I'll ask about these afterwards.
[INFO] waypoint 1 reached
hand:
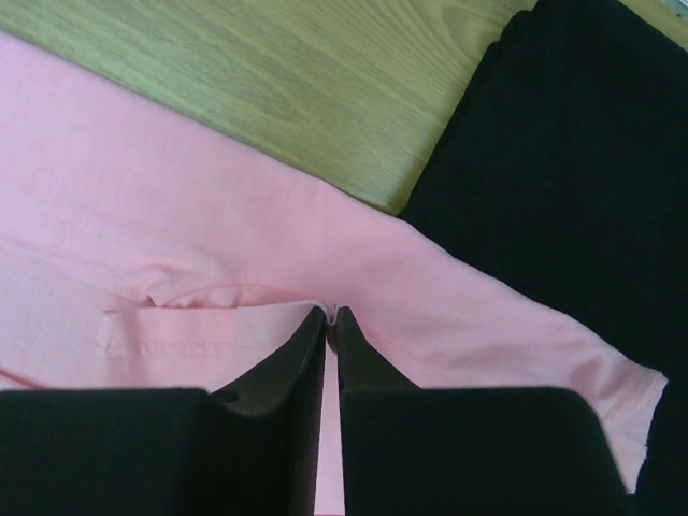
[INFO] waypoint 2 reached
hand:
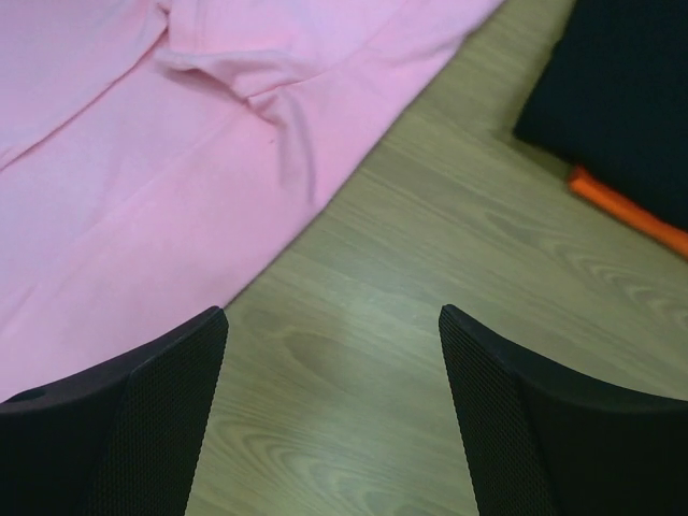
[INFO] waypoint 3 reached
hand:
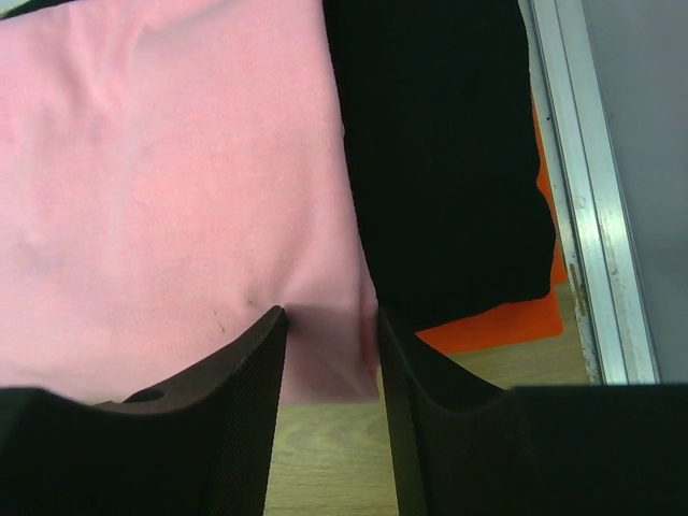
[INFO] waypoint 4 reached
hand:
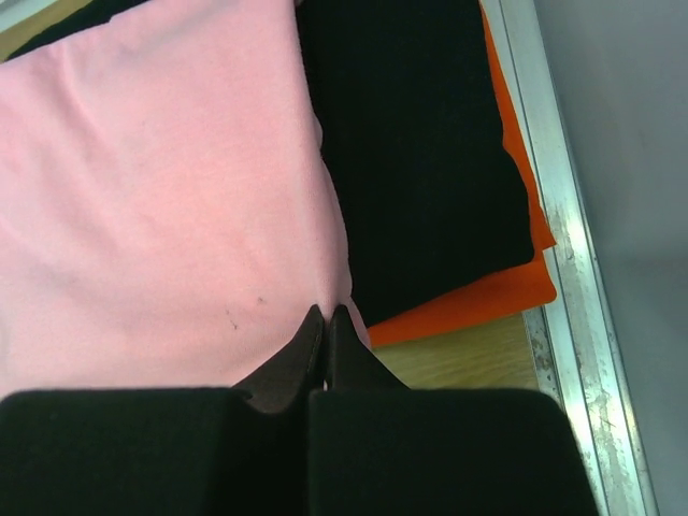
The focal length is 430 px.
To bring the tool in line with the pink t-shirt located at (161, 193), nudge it left.
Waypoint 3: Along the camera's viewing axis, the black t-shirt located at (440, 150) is 0.151 m out.
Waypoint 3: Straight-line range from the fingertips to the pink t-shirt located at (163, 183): 0.085 m.
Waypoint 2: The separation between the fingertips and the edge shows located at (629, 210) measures 0.272 m.
